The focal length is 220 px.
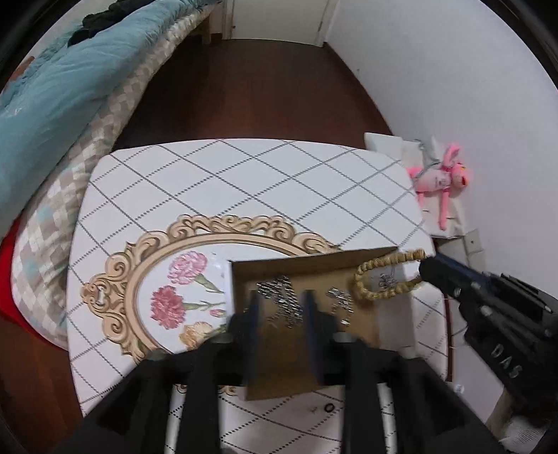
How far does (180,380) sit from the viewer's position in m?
0.062

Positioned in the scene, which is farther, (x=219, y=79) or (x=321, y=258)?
(x=219, y=79)

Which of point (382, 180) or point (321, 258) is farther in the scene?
point (382, 180)

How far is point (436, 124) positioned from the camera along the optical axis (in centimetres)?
67.4

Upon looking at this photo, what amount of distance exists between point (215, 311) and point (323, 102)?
1.263 m

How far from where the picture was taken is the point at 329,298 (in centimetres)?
24.1

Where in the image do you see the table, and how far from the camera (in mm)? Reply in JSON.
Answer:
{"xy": [241, 183], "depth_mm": 284}

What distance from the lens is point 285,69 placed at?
122.2 cm

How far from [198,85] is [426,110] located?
1.207 meters

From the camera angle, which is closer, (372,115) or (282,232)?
(282,232)

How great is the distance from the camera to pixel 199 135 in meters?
0.873

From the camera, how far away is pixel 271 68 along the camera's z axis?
1.207 meters

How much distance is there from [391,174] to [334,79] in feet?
4.502

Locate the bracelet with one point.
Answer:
[384,278]

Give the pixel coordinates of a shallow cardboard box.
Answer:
(241,278)

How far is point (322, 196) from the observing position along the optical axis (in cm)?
29.7

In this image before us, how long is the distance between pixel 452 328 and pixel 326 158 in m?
0.874

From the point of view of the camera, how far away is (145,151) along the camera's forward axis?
0.281 m

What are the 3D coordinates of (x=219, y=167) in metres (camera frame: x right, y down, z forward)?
(-0.083, -0.082, 0.288)

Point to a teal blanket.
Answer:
(57, 86)

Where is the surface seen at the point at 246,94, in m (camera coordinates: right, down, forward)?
(-0.180, -0.734, 1.036)
